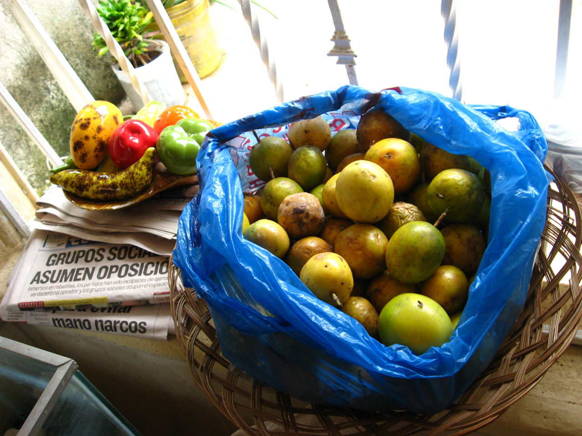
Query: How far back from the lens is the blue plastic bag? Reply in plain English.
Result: The range from the camera to the blue plastic bag is 0.484 m.
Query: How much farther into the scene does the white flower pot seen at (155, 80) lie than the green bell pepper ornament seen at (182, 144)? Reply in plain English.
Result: Taking the green bell pepper ornament seen at (182, 144) as the reference, the white flower pot seen at (155, 80) is farther away by 0.404 m.
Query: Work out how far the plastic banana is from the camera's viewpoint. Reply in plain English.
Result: The plastic banana sits 0.741 m from the camera.
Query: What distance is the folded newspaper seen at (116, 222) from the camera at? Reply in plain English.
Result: In this image, the depth of the folded newspaper seen at (116, 222) is roughly 0.777 m.
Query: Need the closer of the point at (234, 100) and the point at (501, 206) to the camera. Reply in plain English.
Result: In this photo, of the point at (234, 100) and the point at (501, 206), the one closer to the camera is the point at (501, 206).
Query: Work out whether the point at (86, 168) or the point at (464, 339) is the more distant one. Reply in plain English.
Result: Out of the point at (86, 168) and the point at (464, 339), the one further from the camera is the point at (86, 168).
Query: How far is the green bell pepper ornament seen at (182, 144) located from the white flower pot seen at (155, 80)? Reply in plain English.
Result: A string stretched from the green bell pepper ornament seen at (182, 144) to the white flower pot seen at (155, 80) would measure 0.466 m.
